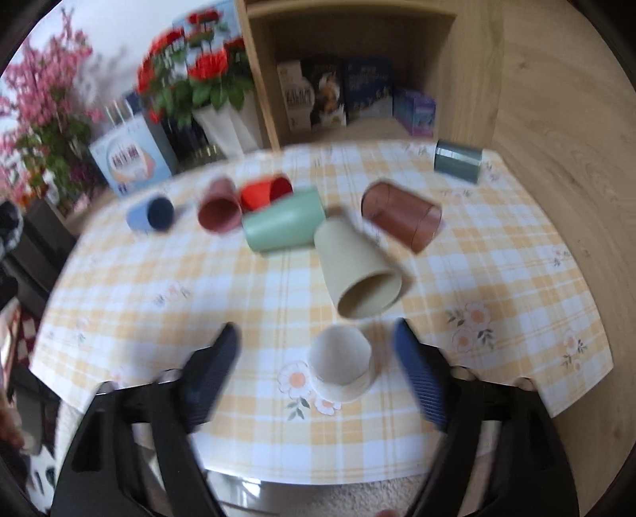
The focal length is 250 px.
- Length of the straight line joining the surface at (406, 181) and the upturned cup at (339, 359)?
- About 35.8 centimeters.
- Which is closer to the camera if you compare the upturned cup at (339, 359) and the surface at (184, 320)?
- The nearer one is the upturned cup at (339, 359).
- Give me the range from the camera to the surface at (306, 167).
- Around 47.7 centimeters.
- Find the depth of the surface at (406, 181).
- Estimated at 41.0 centimeters.
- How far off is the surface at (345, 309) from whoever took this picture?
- Approximately 25.6 centimeters.
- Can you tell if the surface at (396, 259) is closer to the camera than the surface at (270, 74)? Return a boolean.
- True
